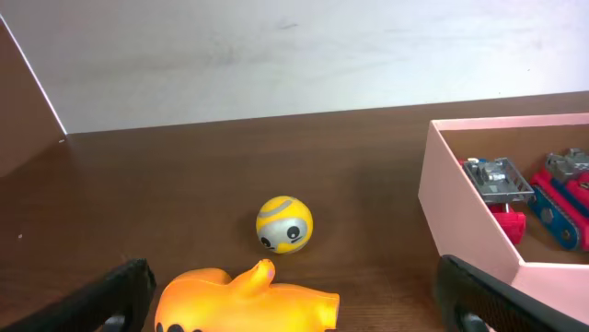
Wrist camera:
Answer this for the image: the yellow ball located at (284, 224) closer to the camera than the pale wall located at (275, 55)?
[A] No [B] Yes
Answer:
B
